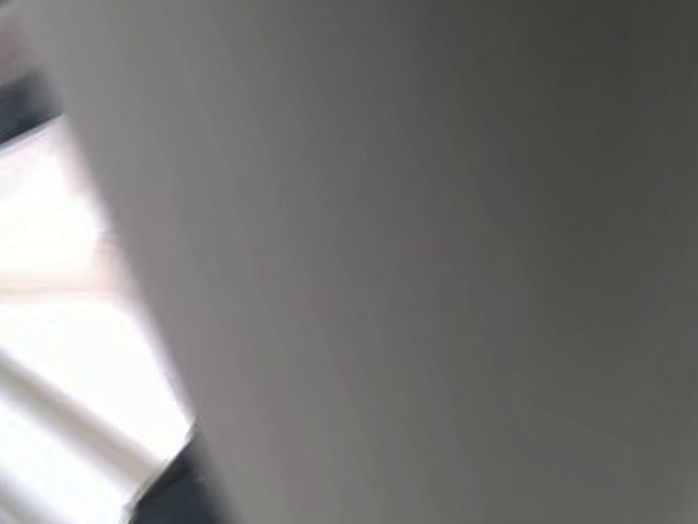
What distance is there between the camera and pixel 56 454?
0.973 feet

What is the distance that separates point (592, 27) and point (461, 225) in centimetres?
1.5

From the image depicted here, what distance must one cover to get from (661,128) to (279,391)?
35 mm

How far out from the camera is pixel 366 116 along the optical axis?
0.047 metres

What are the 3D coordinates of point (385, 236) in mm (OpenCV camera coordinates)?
(3, -2, 50)

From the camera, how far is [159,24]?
0.167ft

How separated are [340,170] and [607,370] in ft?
0.077

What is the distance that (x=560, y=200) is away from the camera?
4.6 cm

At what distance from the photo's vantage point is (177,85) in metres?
0.053

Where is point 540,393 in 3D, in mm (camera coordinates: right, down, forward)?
(14, 9, 52)

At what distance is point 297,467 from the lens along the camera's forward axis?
0.062 m

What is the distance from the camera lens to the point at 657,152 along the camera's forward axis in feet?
0.147

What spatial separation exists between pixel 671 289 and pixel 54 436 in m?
0.300

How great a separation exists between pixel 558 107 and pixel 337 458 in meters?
0.033

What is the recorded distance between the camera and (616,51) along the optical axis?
0.042 meters

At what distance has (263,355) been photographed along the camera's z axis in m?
0.059

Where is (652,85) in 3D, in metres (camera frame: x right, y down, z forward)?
(0.019, -0.011, 0.043)
